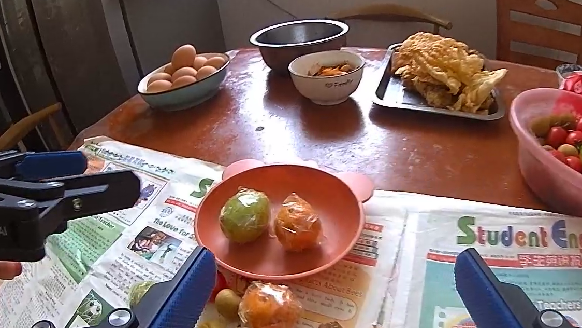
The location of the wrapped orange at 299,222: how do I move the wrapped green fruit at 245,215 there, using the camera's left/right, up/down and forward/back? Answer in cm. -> right by 4.6, down by 0.3, back by 0.8
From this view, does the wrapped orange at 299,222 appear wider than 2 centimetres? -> yes
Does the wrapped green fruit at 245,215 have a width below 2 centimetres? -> no
